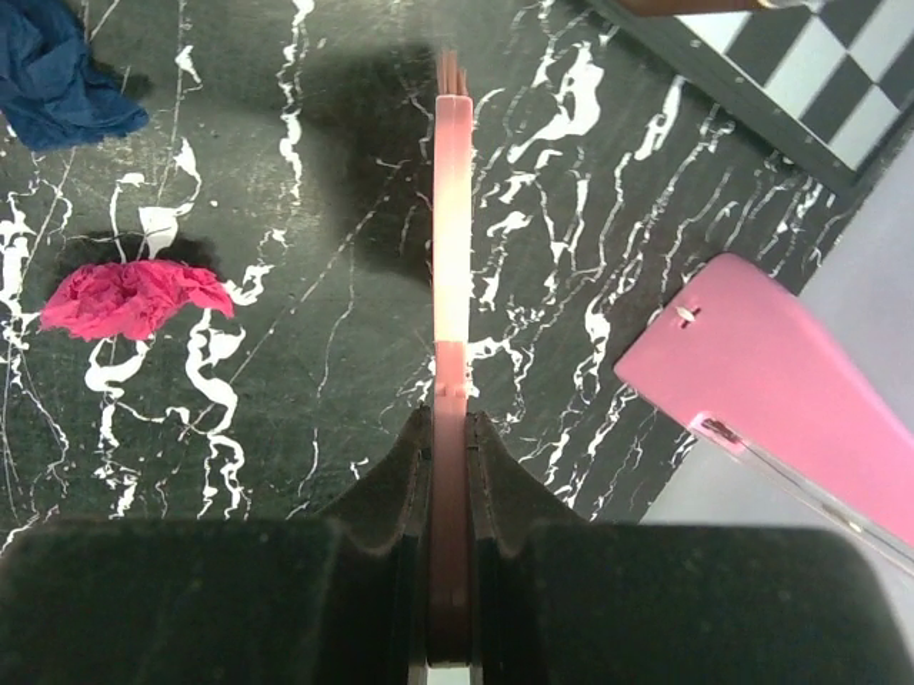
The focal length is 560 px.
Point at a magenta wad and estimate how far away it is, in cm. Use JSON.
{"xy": [136, 298], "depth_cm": 20.8}
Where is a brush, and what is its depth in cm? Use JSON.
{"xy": [453, 243], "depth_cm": 13.3}
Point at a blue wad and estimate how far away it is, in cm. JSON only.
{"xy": [57, 86], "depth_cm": 16.8}
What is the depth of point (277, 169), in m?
0.223
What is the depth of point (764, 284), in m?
0.332
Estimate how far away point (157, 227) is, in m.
0.219
